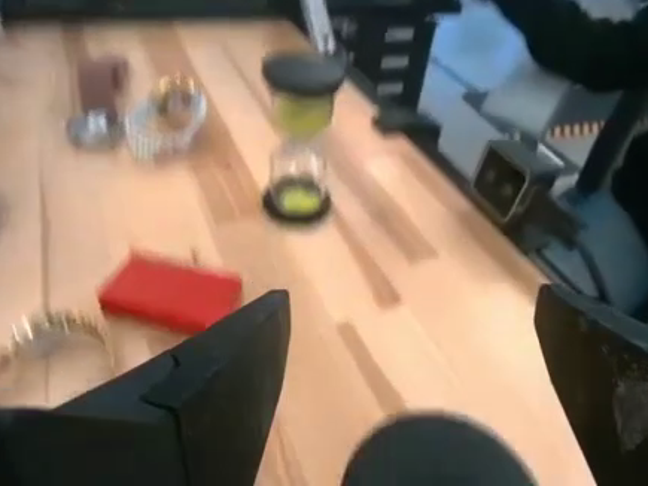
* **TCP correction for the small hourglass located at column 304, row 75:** Left by 2.0 inches / up by 1.6 inches.
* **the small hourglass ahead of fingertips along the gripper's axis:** 7.0 inches.
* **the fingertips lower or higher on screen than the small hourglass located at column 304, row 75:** Lower.
